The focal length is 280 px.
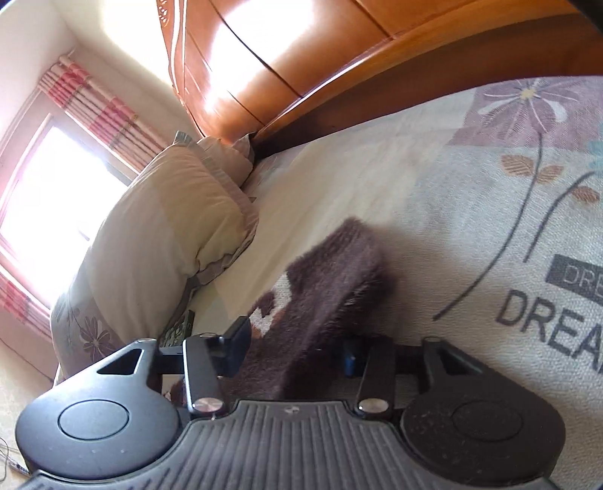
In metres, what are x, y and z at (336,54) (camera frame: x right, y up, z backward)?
(0.065, 0.301, -0.334)

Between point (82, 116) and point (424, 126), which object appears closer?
point (424, 126)

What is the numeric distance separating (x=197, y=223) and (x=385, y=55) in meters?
0.40

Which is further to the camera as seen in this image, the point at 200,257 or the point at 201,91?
the point at 201,91

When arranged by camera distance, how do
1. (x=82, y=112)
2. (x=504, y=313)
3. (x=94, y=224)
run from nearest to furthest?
(x=504, y=313) → (x=82, y=112) → (x=94, y=224)

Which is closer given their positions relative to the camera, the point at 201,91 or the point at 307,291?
the point at 307,291

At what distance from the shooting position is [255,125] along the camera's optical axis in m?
0.80

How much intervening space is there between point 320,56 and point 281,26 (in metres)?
0.09

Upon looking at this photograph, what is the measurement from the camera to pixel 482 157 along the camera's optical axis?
0.16m

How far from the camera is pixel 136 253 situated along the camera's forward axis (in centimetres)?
48.1

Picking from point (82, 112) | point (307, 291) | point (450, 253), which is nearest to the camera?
point (450, 253)

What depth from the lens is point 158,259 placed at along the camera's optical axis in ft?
1.57

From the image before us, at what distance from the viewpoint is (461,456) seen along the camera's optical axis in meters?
0.04

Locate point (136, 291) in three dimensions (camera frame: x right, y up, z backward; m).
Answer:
(-0.305, -0.067, -0.486)

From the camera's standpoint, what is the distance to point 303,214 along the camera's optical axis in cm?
34.7

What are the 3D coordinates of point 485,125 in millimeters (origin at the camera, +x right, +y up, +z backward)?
(161, 109, -173)

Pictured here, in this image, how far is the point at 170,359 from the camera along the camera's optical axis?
0.10 m

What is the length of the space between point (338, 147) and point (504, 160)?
0.30m

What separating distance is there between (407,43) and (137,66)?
2.76 m

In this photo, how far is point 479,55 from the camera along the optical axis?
0.18m

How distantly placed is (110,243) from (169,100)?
229.7 centimetres

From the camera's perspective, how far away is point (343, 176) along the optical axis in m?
0.33

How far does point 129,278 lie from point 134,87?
2575mm
